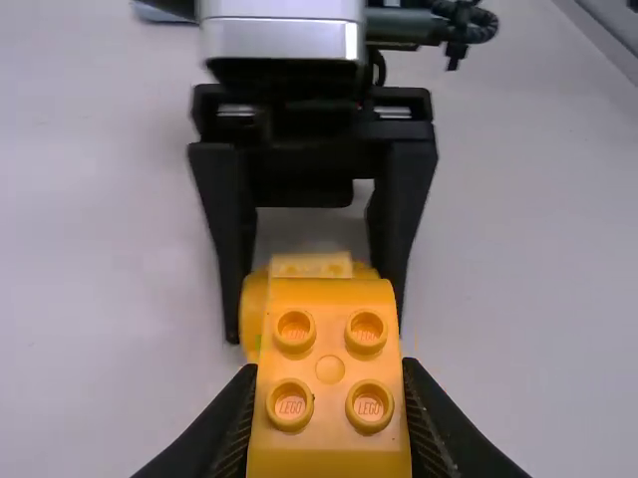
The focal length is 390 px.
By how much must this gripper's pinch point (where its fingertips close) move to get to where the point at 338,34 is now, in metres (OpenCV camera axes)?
(0.002, -0.090, 0.009)

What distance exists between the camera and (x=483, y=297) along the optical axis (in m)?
0.194

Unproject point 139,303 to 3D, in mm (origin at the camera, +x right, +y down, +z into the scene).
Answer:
(-90, 29, 185)

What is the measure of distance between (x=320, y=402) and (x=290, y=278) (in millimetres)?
34

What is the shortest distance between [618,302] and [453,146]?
5.60 inches

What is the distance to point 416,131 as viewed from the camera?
158 mm

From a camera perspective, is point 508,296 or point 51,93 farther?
point 51,93

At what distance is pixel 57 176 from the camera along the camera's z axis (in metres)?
0.244

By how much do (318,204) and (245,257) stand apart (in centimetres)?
5.8

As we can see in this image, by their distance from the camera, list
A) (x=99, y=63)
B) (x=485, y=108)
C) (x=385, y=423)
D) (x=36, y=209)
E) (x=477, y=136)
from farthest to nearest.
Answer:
(x=99, y=63)
(x=485, y=108)
(x=477, y=136)
(x=36, y=209)
(x=385, y=423)

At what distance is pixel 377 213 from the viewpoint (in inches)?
7.15

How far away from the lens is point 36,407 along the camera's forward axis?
152mm

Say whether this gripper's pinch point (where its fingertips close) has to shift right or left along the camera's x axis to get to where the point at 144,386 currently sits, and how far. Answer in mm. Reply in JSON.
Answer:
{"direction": "left", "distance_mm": 76}

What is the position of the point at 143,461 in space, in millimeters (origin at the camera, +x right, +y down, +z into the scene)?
(-68, 80, 141)

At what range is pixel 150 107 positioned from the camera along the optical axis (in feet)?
0.991

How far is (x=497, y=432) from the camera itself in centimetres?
15.2

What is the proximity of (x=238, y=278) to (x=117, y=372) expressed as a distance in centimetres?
6.7

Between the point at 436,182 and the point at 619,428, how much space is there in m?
0.156

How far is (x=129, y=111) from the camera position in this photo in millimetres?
297

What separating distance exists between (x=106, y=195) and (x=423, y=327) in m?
0.198

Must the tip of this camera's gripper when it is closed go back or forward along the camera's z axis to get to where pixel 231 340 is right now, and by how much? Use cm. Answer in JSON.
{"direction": "forward", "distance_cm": 7.3}

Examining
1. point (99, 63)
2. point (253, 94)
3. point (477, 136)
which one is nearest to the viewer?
point (253, 94)

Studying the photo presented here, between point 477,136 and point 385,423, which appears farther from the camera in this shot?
point 477,136

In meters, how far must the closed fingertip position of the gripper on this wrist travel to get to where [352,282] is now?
0.026

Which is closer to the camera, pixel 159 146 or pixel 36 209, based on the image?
pixel 36 209

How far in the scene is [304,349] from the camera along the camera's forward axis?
0.086 m

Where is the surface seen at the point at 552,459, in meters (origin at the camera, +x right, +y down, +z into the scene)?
(0.086, 0.083, 0.146)
